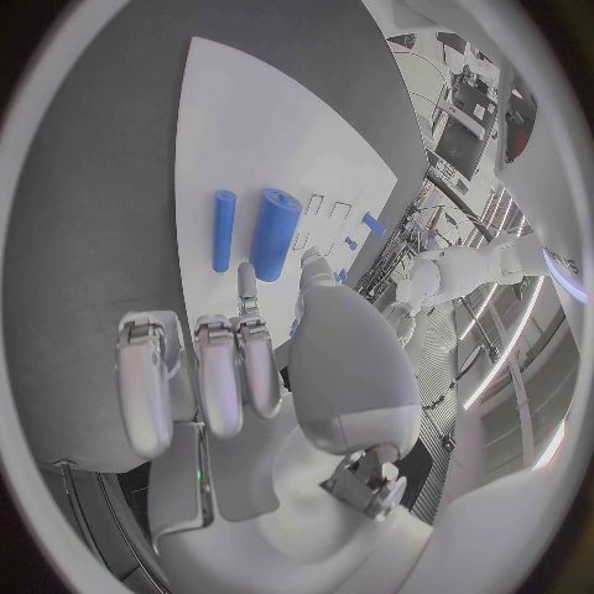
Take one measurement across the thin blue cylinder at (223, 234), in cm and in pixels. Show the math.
Actual size ≈ 5.2 cm
Opposite edges: (222, 271), (225, 191)
Size in the image = √((225 - 222)² + (271 - 191)²) = 80 px
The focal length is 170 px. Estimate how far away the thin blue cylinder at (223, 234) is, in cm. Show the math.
Distance from the camera = focal length × actual size / size in the image = 170 × 5.2 / 80 = 11.1 cm
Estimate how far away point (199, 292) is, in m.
0.140
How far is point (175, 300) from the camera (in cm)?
12.7
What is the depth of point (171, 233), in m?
0.093
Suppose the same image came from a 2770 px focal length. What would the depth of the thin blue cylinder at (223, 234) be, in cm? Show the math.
Distance from the camera = focal length × actual size / size in the image = 2770 × 5.2 / 80 = 180.1 cm
